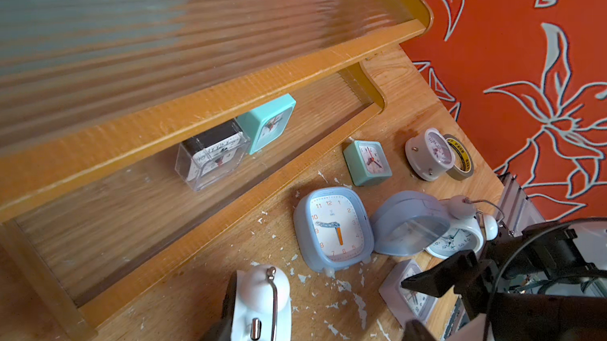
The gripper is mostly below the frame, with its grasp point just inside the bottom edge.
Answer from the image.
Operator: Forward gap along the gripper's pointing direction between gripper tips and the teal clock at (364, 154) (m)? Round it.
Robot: 0.32 m
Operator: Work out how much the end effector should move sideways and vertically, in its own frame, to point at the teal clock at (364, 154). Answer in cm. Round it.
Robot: Right: 8 cm, down: 7 cm
